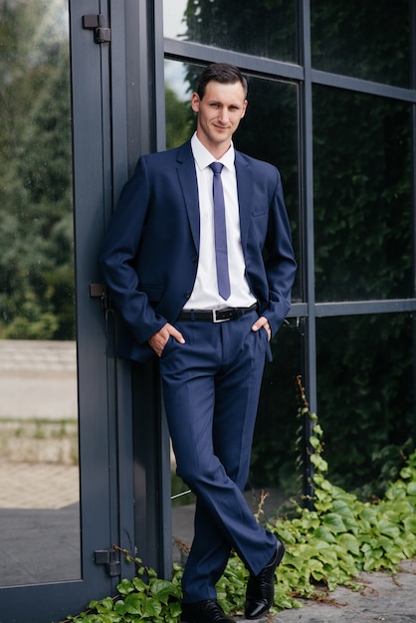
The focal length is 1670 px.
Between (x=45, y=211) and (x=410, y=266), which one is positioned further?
(x=410, y=266)

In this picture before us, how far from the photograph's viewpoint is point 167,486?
21.1 feet

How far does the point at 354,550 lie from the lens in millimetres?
7257

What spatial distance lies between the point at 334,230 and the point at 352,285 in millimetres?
288

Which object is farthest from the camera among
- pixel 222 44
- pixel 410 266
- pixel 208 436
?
pixel 410 266

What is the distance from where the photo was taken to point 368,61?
27.0 ft

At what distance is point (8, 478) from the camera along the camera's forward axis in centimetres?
700

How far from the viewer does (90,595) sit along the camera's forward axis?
6252mm

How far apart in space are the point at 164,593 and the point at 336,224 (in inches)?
98.3

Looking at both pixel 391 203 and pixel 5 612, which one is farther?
pixel 391 203

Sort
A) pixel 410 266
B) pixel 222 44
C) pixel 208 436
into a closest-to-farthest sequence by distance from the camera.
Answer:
1. pixel 208 436
2. pixel 222 44
3. pixel 410 266

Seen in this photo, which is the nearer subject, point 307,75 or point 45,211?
point 45,211

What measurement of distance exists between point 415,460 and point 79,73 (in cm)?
321

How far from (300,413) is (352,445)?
0.83 m

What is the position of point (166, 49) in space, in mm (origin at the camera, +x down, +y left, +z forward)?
(-1006, 158, 6395)

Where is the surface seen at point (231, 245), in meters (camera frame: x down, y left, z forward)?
(-0.24, -0.08, 6.00)

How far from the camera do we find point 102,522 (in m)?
6.24

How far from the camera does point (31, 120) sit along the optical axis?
617 centimetres

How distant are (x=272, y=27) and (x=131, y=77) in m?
1.29

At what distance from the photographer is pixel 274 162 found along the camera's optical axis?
7333 mm

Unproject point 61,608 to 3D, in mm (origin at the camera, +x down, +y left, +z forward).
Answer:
(1098, 542, 6162)

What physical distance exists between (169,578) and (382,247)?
2634 mm

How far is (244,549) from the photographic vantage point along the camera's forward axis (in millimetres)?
5943
